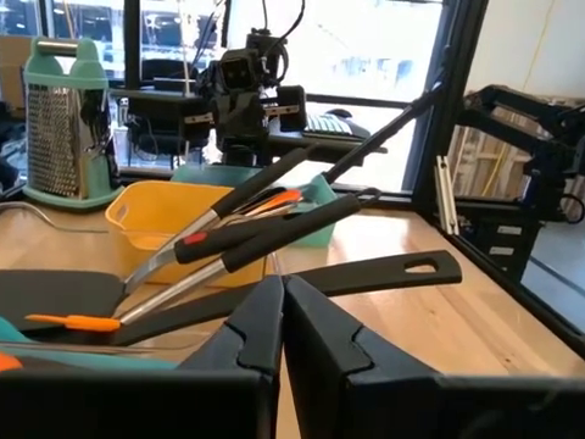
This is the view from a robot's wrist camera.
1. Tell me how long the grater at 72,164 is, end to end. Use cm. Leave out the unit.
24.7
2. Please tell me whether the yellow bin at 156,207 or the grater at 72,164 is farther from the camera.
grater
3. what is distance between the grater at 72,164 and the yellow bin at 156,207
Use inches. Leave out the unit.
7.6
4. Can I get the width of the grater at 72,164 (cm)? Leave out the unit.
13.0
